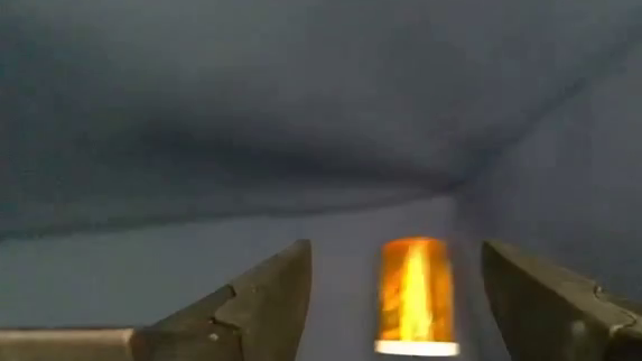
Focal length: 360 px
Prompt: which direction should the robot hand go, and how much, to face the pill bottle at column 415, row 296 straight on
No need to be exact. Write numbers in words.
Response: right: twenty-four millimetres / down: eighty-five millimetres

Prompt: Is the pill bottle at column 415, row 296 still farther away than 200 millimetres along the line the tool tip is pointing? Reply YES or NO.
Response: NO

